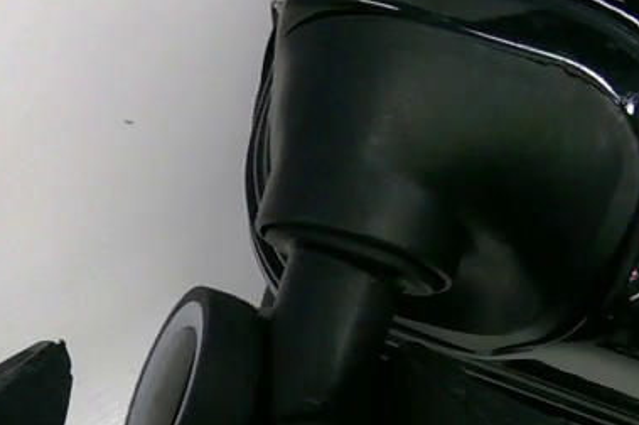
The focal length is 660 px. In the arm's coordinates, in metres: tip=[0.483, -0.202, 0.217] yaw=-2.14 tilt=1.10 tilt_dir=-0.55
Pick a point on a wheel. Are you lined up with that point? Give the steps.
Wheel: at (191, 405)
Where the gripper would land if lowered straight down: (228, 347)
Gap right in the picture ≈ -0.006 m
Gap up in the picture ≈ -0.013 m
Picture right, in the arm's axes = (cos(yaw), sin(yaw)) = (cos(-2.14), sin(-2.14)) = (-0.539, -0.842)
Picture up, in the arm's axes = (-sin(yaw), cos(yaw)) = (0.842, -0.539)
Move = gap right * picture right + gap up * picture up = -0.006 * (-0.539, -0.842) + (-0.013) * (0.842, -0.539) = (-0.008, 0.012) m
Target = tip + move = (0.483, -0.202) + (-0.008, 0.012) = (0.475, -0.190) m
Distance to move = sqrt((-0.008)^2 + 0.012^2) = 0.014 m
Lined up (within 0.02 m)? 0.014 < 0.02, so yes
